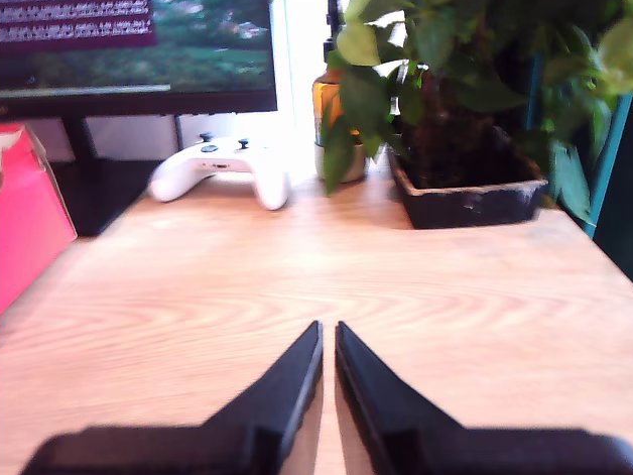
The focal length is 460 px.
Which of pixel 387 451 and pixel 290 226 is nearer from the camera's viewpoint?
pixel 387 451

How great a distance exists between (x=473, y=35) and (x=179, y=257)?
0.31 metres

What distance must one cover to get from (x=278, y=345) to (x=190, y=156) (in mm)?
268

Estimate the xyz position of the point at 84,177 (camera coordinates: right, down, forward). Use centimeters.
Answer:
(-27.9, -7.2, 55.6)

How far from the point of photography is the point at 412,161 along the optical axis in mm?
463

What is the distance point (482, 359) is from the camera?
0.29m

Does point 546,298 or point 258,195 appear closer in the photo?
point 546,298

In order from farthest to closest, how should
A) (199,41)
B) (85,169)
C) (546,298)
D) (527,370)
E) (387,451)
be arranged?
(85,169)
(199,41)
(546,298)
(527,370)
(387,451)

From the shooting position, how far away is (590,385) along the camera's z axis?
263mm

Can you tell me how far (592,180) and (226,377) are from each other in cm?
44.6

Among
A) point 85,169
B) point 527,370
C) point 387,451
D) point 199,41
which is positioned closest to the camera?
point 387,451

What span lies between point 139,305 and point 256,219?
14.5 cm

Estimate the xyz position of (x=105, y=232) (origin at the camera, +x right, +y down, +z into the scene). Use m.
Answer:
(-0.209, -0.005, 0.459)

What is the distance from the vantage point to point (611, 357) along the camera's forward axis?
0.28m

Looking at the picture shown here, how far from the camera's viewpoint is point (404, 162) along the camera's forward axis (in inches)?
18.34

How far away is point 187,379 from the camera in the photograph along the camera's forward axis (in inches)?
11.45

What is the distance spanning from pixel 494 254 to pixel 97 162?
1.550 ft

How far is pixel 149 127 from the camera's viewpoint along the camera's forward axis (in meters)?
0.58

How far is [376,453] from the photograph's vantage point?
0.08 metres

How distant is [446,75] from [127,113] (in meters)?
0.28

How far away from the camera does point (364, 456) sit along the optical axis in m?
0.09

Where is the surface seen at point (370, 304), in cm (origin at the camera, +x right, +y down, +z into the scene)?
(4.0, 4.9, 33.7)

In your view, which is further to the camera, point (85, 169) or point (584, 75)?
point (85, 169)
